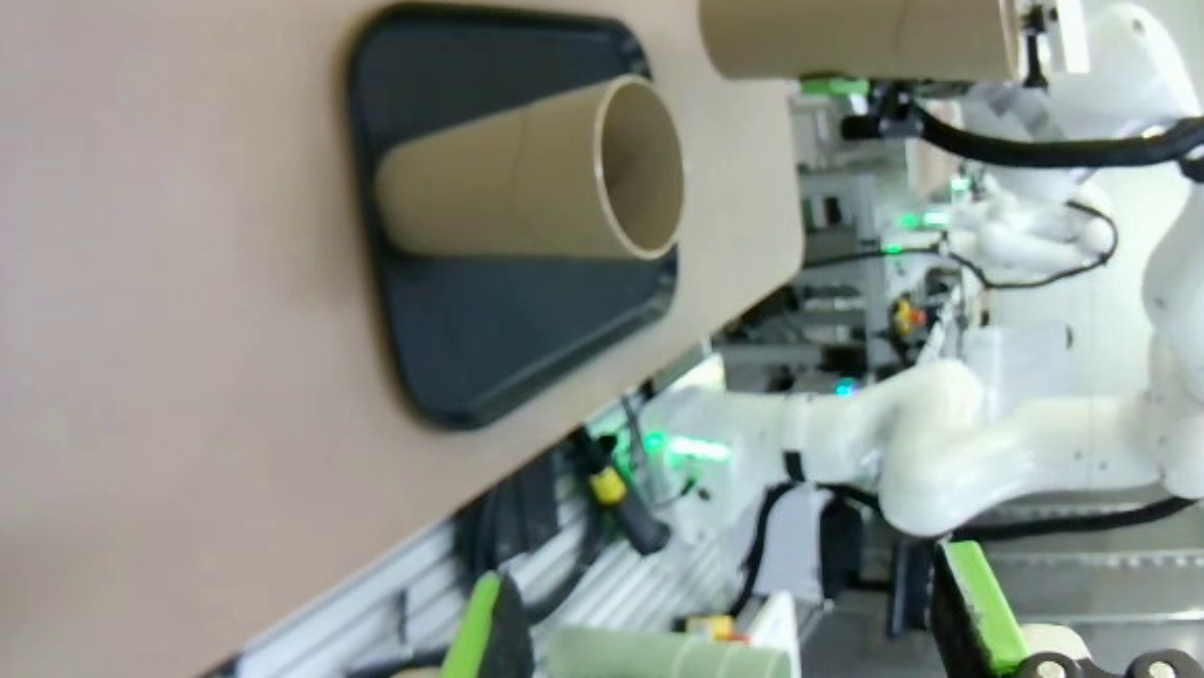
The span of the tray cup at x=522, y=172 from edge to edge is 0.072m.
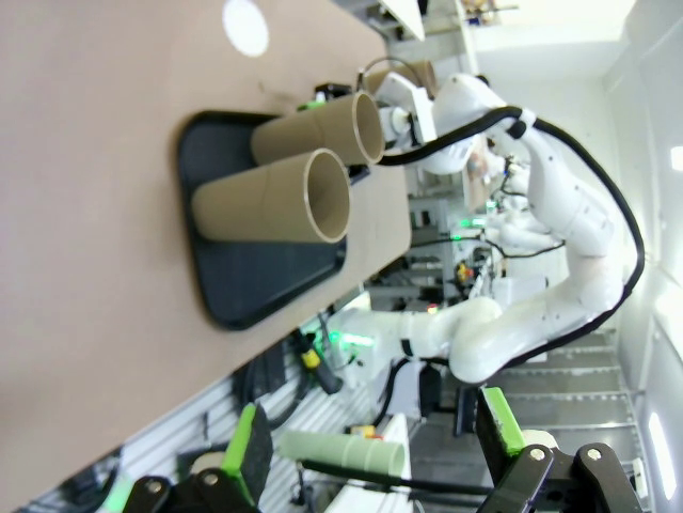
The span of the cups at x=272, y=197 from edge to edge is 0.074m.
